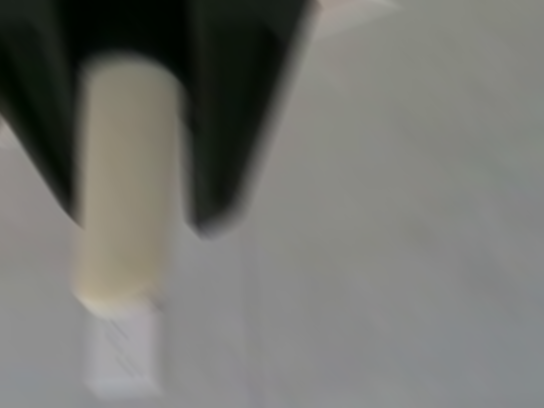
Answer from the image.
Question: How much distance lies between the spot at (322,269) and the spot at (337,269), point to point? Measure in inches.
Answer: Looks like 0.5 inches.

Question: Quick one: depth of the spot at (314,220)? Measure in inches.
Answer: Its depth is about 19.3 inches.

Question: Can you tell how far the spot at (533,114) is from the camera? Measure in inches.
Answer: Somewhere near 18.0 inches.

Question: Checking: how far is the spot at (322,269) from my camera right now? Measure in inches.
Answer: It's 18.6 inches away.

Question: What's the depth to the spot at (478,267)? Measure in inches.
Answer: About 17.0 inches.

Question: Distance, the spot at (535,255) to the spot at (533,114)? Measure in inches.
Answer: The distance is about 4.1 inches.

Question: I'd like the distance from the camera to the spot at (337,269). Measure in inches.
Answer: Its depth is about 18.5 inches.

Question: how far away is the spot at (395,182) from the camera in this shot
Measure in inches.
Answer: Roughly 18.7 inches.

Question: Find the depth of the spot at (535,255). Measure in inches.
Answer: Around 16.6 inches.

